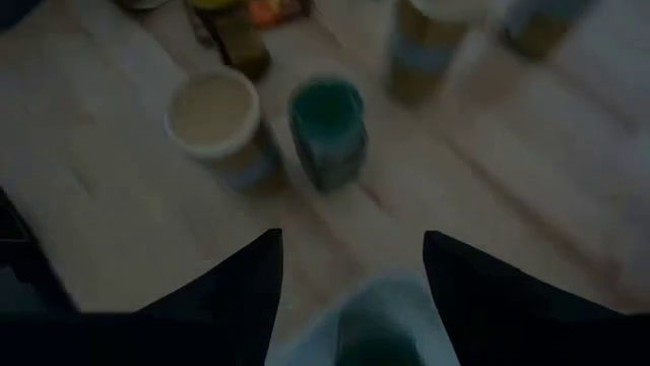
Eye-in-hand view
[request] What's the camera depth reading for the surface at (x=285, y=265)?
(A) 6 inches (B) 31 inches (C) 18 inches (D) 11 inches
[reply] (D) 11 inches
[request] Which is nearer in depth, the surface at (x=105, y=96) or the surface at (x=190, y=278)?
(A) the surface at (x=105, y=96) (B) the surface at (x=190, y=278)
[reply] (B) the surface at (x=190, y=278)
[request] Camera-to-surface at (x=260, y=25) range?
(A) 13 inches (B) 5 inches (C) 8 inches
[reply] (A) 13 inches
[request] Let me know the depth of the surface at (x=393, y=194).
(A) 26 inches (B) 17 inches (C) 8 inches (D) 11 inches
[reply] (D) 11 inches
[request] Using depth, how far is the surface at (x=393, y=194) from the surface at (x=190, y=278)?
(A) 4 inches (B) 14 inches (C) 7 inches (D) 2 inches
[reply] (C) 7 inches
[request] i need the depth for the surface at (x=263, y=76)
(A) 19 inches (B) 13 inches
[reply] (B) 13 inches
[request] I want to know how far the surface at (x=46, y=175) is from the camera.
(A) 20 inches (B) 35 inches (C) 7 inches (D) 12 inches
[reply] (D) 12 inches
